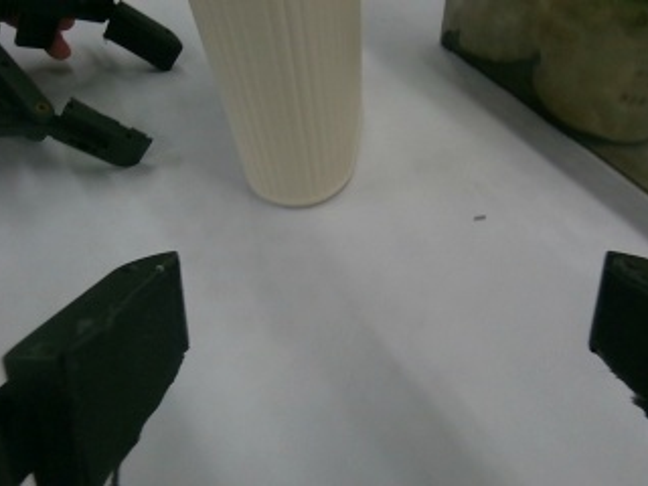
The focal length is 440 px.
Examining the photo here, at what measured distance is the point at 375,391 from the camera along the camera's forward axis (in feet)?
0.543

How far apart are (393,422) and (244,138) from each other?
128mm

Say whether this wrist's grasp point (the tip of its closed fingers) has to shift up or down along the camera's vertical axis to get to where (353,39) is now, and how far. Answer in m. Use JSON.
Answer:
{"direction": "up", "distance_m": 0.084}

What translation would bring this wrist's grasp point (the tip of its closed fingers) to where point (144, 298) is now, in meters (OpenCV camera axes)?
(-0.045, 0.003, -0.036)

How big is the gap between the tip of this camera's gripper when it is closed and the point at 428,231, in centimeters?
9.8

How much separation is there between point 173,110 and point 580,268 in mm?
233

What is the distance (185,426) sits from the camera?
0.165 m

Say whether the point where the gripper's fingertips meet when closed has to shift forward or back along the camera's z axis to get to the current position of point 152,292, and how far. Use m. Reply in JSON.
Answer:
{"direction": "back", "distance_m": 0.034}

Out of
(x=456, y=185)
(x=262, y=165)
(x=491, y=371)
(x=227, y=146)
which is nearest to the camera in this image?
(x=491, y=371)

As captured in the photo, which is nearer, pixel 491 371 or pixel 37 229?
pixel 491 371

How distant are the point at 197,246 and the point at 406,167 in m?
0.110

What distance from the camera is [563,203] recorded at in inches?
8.08

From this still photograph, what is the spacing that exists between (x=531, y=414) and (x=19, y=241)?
0.239 m

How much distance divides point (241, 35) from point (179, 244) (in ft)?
0.337

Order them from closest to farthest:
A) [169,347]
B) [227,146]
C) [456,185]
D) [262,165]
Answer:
[169,347] < [262,165] < [456,185] < [227,146]

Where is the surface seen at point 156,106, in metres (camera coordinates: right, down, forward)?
(-0.099, -0.082, 0.267)

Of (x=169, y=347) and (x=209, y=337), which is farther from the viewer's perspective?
(x=209, y=337)

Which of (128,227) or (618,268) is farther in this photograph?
(128,227)

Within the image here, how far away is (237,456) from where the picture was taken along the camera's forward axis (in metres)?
0.158

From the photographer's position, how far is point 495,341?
0.564ft

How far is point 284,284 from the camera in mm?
194

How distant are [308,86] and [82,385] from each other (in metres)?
0.131

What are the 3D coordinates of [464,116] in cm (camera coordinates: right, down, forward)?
(7.9, -7.1, 24.3)

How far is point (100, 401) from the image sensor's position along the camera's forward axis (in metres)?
0.065

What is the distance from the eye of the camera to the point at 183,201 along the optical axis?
0.225 meters

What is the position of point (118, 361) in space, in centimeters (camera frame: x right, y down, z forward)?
(-3.1, 1.8, 6.9)

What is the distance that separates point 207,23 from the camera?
0.488 ft
